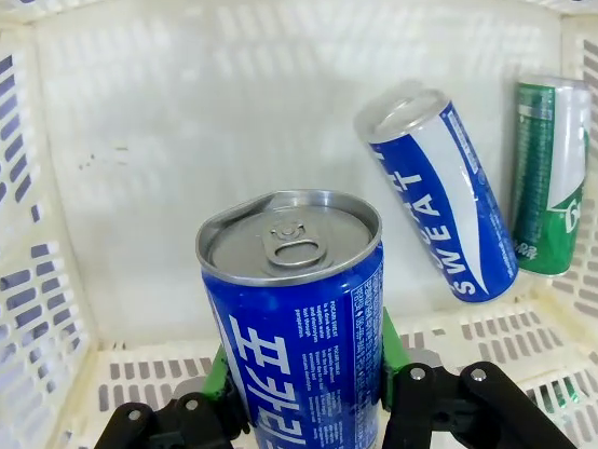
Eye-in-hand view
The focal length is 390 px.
**Question:** I want to know how far the upright blue can at (298, 322) is from the green can at (548, 175). (Unit: millimetres)
**Answer:** 209 millimeters.

**Question:** Next, the distance between the surface at (293, 43) and the surface at (547, 390). (Unit: millimetres)
**Answer:** 265 millimeters.

**Question:** Need depth of the green can at (548, 175) from the camera. (Unit: millimetres)
**Answer:** 214 millimeters.

